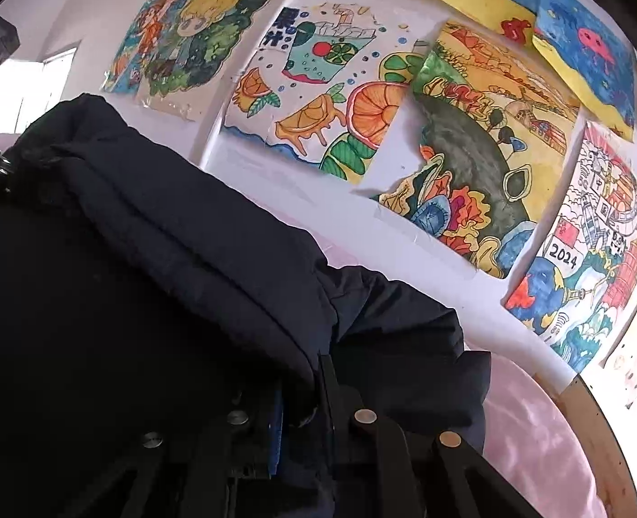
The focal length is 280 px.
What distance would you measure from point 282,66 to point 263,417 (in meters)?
0.47

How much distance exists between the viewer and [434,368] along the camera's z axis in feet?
0.54

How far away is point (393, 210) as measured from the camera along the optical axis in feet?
1.26

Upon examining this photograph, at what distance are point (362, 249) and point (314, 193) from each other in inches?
4.30

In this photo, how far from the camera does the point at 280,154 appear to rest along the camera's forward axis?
1.339 ft

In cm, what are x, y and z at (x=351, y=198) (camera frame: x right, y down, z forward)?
(4.8, -8.8, 39.7)

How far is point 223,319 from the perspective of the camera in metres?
0.11

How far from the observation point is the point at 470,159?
13.09 inches

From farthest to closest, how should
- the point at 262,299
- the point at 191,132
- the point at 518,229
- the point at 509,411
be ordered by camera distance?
1. the point at 191,132
2. the point at 518,229
3. the point at 509,411
4. the point at 262,299

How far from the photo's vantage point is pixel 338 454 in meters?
0.06

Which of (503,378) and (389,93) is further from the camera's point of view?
(389,93)

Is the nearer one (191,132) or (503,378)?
(503,378)

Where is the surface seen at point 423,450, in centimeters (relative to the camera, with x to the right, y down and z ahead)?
(3.2, 5.3, 6.2)

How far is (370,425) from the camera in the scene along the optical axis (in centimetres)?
6.8

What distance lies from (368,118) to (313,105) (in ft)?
0.27

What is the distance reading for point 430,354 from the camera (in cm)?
17.7

